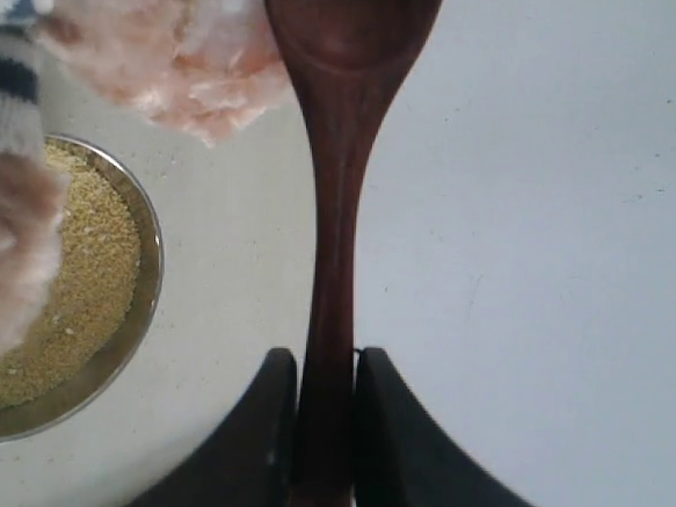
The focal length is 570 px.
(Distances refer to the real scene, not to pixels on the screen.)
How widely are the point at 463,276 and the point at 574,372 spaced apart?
115 mm

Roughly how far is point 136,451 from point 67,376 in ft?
0.45

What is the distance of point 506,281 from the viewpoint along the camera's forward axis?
18.98 inches

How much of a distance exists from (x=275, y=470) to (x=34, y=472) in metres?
0.33

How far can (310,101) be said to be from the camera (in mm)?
110

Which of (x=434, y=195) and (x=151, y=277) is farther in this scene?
(x=434, y=195)

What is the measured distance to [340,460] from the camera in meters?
0.10

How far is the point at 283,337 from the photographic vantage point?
1.762ft

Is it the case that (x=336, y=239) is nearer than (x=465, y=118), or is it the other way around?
(x=336, y=239)

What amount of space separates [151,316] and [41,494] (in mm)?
142

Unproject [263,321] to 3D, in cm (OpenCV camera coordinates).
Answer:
(-6.6, 6.1, 50.7)

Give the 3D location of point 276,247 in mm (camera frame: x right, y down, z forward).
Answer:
(-54, -5, 503)

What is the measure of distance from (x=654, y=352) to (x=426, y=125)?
24.7 centimetres

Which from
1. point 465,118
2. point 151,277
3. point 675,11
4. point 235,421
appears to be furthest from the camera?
point 465,118

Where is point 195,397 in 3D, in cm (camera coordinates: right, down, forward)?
(-11.1, 11.2, 45.0)

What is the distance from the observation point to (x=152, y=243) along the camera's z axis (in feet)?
1.00

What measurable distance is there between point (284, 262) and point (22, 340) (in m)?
0.26

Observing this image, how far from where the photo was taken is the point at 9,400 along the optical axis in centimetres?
27.4

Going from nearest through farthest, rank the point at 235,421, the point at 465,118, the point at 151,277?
the point at 235,421 → the point at 151,277 → the point at 465,118

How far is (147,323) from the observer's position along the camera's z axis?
310 mm

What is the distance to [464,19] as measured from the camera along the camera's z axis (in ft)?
1.49

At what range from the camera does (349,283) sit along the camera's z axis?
0.345 ft

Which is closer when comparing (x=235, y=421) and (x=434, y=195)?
(x=235, y=421)
